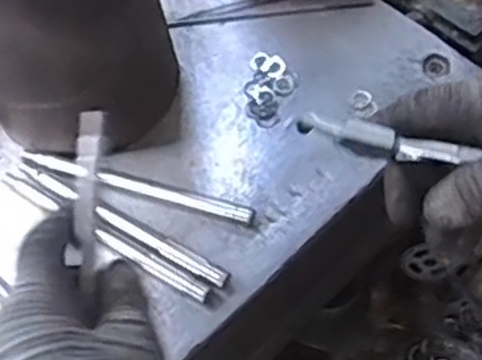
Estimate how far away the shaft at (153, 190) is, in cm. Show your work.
Edge pixels: (22, 157), (256, 218)
True span ≈ 15.7 cm
Span in pixels = √((256 − 22)² + (218 − 157)²) = 242 px
Focal length ≈ 810 px
Distance = focal length × true span ÷ span in pixels = 810 × 15.7 ÷ 242 = 52.5 cm
